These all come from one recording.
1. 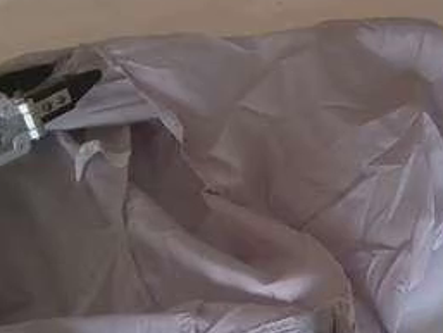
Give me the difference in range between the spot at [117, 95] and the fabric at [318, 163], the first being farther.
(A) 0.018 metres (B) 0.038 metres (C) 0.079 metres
(C) 0.079 metres

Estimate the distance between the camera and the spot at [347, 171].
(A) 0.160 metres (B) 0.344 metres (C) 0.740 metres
(B) 0.344 metres

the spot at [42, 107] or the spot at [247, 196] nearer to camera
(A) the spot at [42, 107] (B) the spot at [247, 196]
(B) the spot at [247, 196]

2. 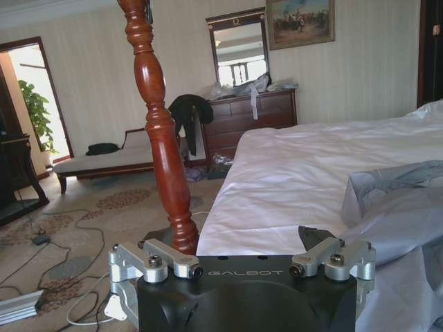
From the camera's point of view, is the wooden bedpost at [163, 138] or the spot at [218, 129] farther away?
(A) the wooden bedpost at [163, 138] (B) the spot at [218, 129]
(B) the spot at [218, 129]

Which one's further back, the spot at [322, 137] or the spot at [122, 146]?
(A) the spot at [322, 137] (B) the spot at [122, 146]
(B) the spot at [122, 146]

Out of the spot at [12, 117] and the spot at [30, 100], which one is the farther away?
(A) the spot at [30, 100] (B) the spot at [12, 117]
(A) the spot at [30, 100]

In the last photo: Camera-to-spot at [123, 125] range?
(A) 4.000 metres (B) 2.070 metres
(A) 4.000 metres

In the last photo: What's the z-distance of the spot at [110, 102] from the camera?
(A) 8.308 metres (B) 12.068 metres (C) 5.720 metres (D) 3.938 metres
(D) 3.938 metres

